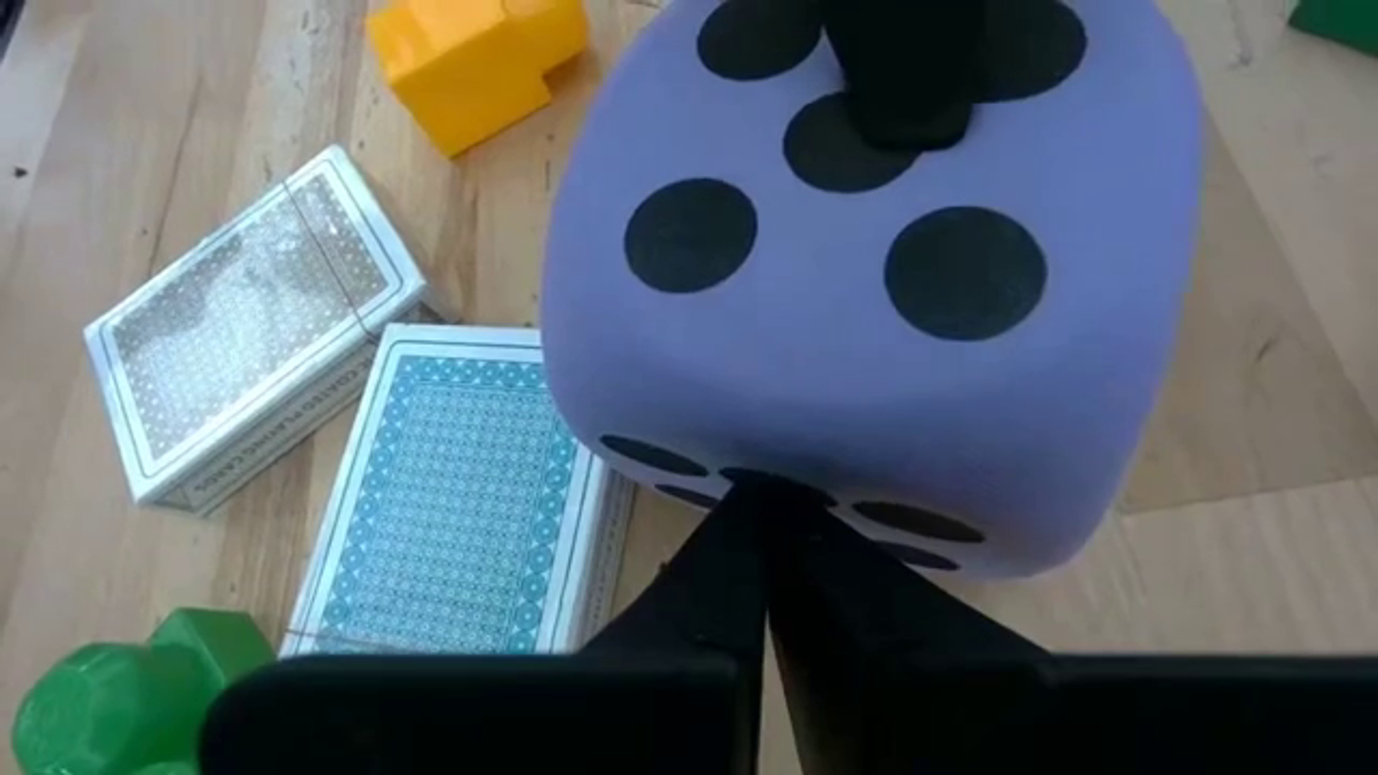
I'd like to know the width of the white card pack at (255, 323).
3.5 inches

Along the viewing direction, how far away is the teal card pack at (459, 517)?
5.8 inches

